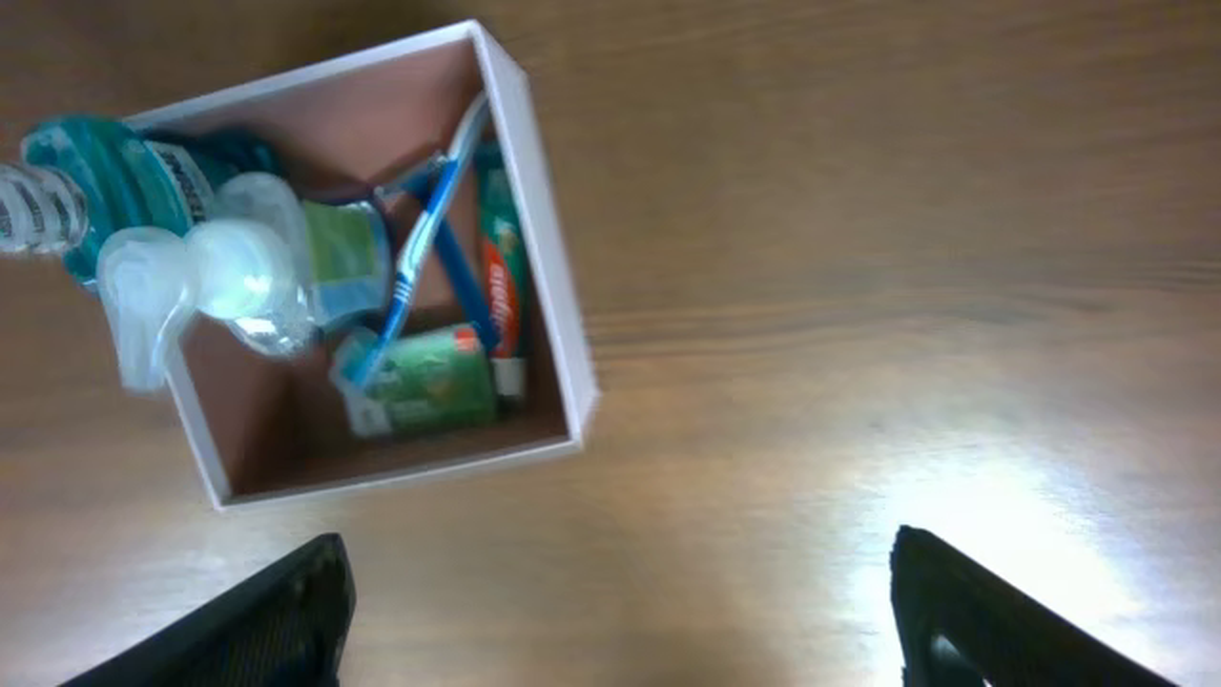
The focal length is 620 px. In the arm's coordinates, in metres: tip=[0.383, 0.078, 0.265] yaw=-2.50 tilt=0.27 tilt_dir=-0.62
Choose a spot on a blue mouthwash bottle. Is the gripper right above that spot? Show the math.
Blue mouthwash bottle: at (103, 180)
Going straight down, the gripper lands at: (646, 319)
Error right in the image ≈ -0.211 m
Error up in the image ≈ 0.070 m
Image right, in the arm's axes = (cos(yaw), sin(yaw)) = (cos(-2.50), sin(-2.50)) = (-0.801, -0.598)
Image up, in the arm's axes = (-sin(yaw), cos(yaw)) = (0.598, -0.801)
Move = error right × image right + error up × image up = -0.211 × (-0.801, -0.598) + 0.070 × (0.598, -0.801) = (0.211, 0.070) m
Goal = tip + move = (0.383, 0.078) + (0.211, 0.070) = (0.594, 0.148) m
Distance to move = √(0.211² + 0.070²) = 0.222 m
Lined up (within 0.02 m)? 0.222 ≥ 0.02, so no
